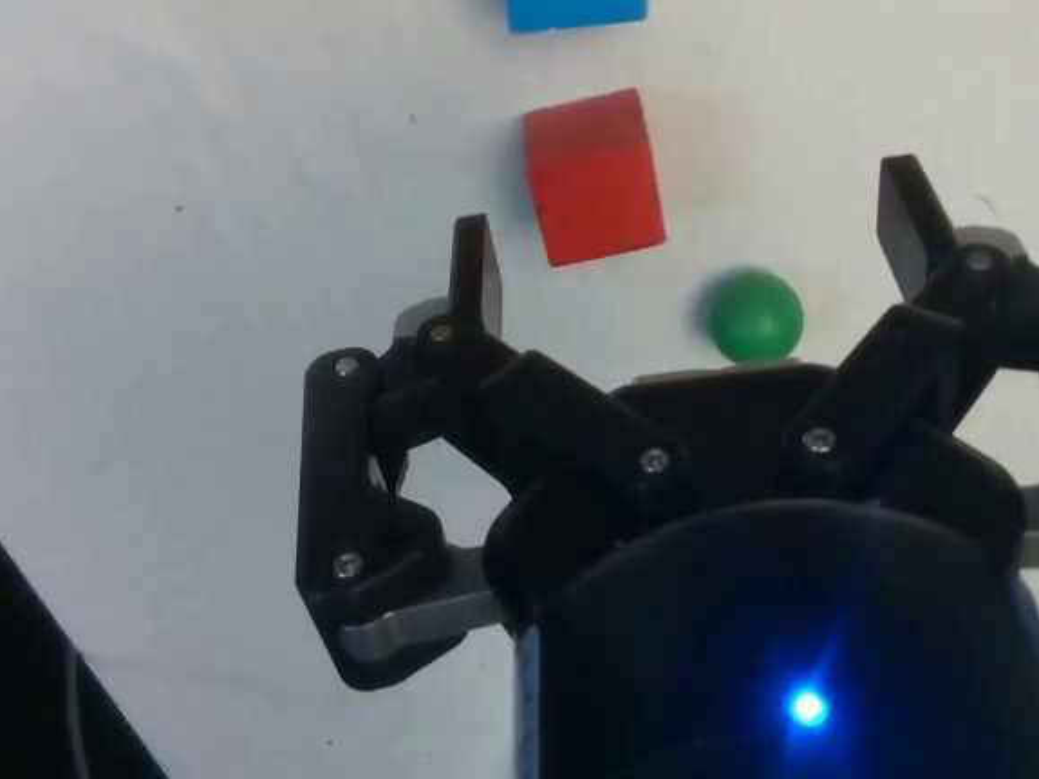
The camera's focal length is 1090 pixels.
breadth of the red cube - 4.8 cm
d(the green ball @ (754, 317), the red cube @ (589, 150)) - 11.8 cm
farther from lens, the green ball or the red cube - the green ball
